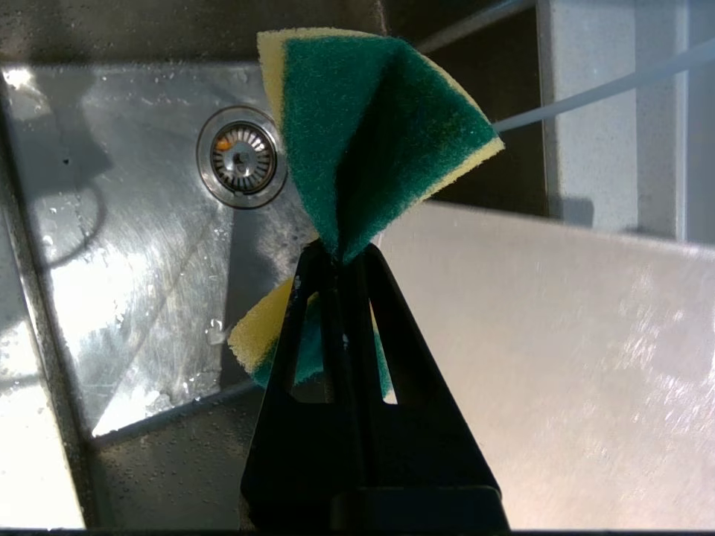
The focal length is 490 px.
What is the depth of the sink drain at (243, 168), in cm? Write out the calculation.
Actual size ≈ 10.9 cm
Edge pixels: (224, 108), (256, 206)
Size in pixels = √((256 - 224)² + (206 - 108)²) = 103 px
Distance = focal length · actual size / size in pixels = 490 · 10.9 / 103 = 51.9 cm
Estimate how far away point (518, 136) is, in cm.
50.6
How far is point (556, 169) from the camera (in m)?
0.485
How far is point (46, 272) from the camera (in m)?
0.441
